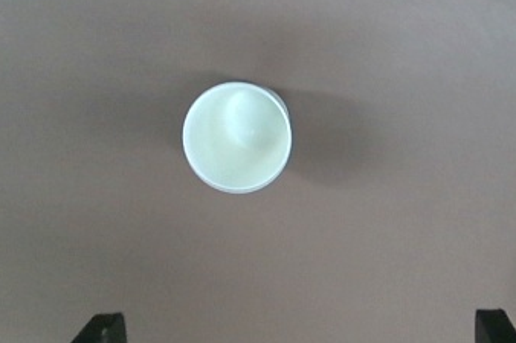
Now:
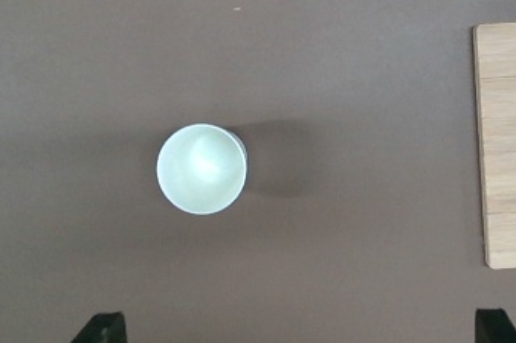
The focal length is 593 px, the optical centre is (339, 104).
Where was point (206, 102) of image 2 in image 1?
[259, 54]
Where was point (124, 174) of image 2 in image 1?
[143, 108]
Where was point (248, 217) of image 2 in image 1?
[271, 194]
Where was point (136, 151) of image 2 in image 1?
[162, 89]
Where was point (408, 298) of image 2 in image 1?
[425, 330]
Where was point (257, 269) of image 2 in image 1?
[266, 253]
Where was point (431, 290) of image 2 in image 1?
[453, 329]
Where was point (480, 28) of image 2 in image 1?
out of view
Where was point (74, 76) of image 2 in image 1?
out of view
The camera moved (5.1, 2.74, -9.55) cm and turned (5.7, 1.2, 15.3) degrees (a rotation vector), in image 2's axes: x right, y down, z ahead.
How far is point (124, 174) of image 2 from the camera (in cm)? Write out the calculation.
Same point in image 1: (143, 108)
Lens distortion: small
With the camera's turn undone = (143, 108) rotated by (-5.7, -1.2, -15.3) degrees = (143, 221)
Parallax in y = 221 - 174 = 47 px
Pixels from centre = 221 - 104 = 117 px
Depth = (focal length * move down - pixels from centre * move ahead) / parallax = (593 * 2.74 - 117 * (-9.55)) / 47 = (1624.82 - (-1117.35)) / 47 = 2742.17 / 47 = 58.3 cm
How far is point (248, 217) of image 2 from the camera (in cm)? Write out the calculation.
Same point in image 1: (271, 194)
Lens distortion: small
With the camera's turn undone = (271, 194) rotated by (-5.7, -1.2, -15.3) degrees = (292, 272)
Parallax in y = 272 - 217 = 55 px
Pixels from centre = 272 - 104 = 168 px
Depth = (focal length * move down - pixels from centre * move ahead) / parallax = (593 * 2.74 - 168 * (-9.55)) / 55 = (1624.82 - (-1604.4)) / 55 = 3229.22 / 55 = 58.7 cm
